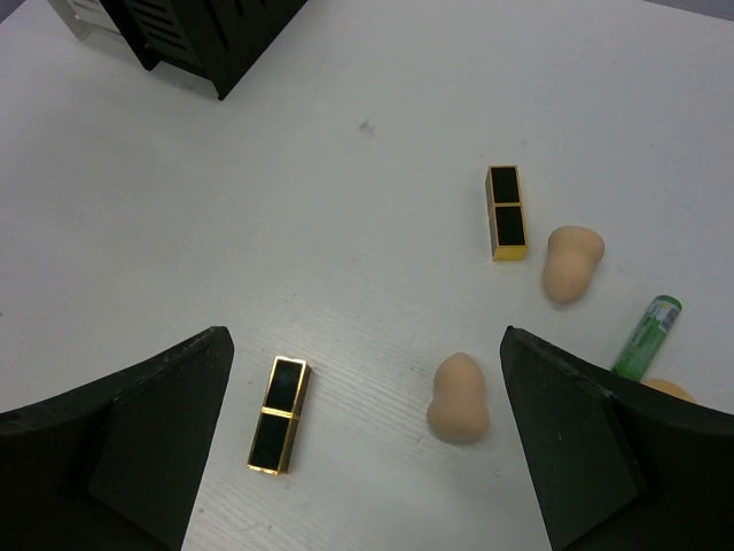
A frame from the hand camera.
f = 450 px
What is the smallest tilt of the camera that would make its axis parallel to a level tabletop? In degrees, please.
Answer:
66 deg
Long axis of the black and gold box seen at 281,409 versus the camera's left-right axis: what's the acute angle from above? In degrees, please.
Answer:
78 deg
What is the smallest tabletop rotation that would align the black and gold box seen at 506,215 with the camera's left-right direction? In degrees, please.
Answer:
89 deg
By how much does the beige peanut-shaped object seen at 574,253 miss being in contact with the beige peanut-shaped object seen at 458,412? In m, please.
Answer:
0.075 m
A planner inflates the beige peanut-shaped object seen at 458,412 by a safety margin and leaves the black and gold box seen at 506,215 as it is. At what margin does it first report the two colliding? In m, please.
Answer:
0.082 m
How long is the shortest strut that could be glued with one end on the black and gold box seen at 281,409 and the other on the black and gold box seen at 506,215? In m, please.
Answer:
0.157 m
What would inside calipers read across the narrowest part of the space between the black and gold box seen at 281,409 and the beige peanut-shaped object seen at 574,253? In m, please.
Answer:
0.174 m
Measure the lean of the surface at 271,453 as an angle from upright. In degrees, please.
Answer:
89 deg
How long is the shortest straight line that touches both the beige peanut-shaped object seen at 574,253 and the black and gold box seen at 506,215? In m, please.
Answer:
0.014 m
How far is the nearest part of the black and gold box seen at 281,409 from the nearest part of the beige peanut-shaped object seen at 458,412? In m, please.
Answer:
0.082 m
